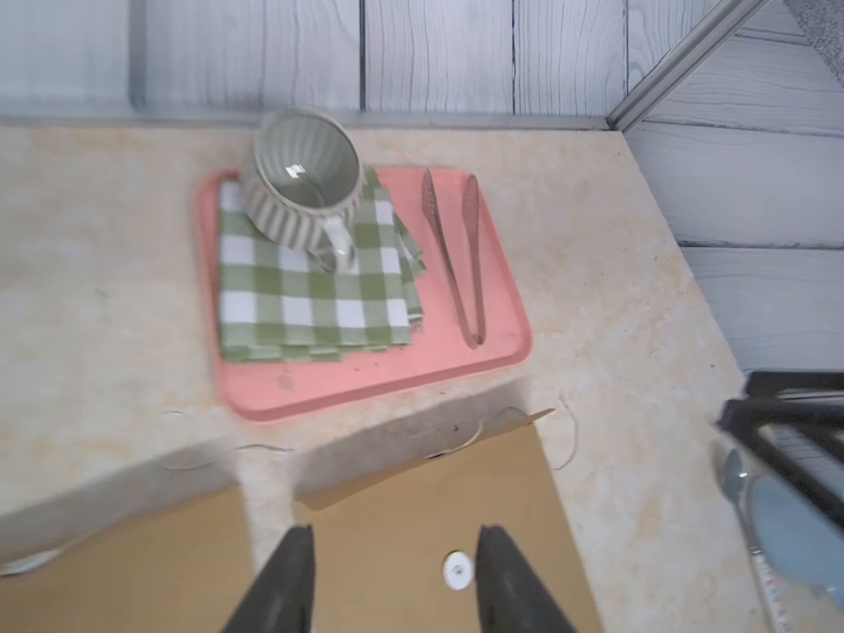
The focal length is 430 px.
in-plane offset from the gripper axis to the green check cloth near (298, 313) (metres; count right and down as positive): (-0.07, 0.09)
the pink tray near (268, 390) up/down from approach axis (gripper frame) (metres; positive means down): 0.13
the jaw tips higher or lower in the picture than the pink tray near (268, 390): lower
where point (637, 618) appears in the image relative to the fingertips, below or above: below
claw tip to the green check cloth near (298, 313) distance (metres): 0.27
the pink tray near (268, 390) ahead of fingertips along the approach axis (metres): 0.21
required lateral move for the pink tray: left
